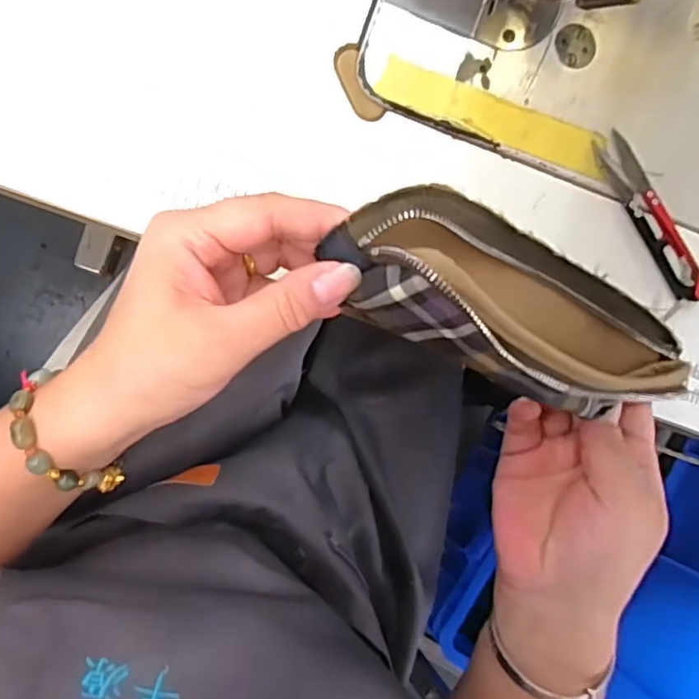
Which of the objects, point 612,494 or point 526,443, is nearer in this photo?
point 612,494

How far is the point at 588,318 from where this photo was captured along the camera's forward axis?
29.5 cm

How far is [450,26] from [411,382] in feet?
0.893

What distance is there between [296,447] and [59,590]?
0.653ft

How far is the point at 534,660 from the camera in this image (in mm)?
326

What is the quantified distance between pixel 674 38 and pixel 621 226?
0.110m

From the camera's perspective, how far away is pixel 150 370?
21.2 centimetres

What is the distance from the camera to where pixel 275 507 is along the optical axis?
389 millimetres

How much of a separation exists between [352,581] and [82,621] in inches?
8.80

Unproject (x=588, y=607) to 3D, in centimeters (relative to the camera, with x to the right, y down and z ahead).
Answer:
(10.7, 12.2, 31.5)

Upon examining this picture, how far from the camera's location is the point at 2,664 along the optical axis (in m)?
0.201

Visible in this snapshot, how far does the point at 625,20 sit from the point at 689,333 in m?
0.184

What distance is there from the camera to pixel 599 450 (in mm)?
331

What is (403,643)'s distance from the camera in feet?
1.576

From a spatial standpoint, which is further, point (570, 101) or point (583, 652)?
point (570, 101)

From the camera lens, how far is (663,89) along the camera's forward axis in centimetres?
37.3

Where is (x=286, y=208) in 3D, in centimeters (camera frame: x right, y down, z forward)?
(-2.7, -5.6, 22.6)

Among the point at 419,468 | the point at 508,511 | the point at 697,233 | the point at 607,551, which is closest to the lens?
the point at 607,551

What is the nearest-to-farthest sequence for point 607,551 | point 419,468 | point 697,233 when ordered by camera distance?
1. point 607,551
2. point 697,233
3. point 419,468

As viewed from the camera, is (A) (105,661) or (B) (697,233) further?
(B) (697,233)

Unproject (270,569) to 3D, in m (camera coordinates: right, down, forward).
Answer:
(-0.049, 0.125, 0.337)

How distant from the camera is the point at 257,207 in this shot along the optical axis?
0.223 meters

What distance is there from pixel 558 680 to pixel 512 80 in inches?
12.47
